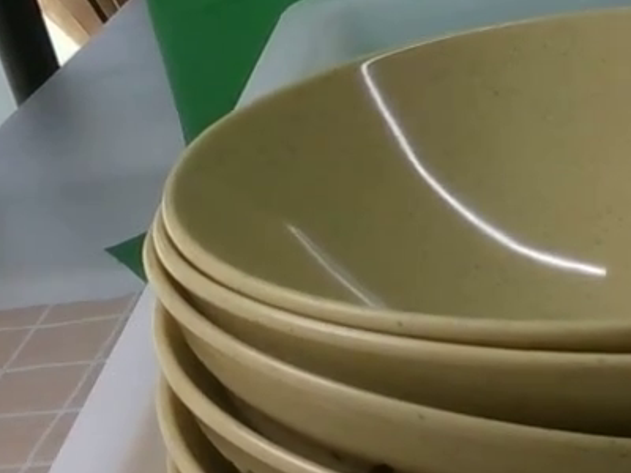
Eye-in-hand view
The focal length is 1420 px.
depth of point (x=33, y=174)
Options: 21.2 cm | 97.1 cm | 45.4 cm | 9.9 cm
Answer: 97.1 cm
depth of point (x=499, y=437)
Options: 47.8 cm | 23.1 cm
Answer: 23.1 cm
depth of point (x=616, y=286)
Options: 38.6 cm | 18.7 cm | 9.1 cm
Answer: 38.6 cm
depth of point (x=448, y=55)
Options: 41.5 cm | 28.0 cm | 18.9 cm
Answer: 41.5 cm
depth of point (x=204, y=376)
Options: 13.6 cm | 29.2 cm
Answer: 29.2 cm
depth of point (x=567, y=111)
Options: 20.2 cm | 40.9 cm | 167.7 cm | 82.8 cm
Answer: 40.9 cm
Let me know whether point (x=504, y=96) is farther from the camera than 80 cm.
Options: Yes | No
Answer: No
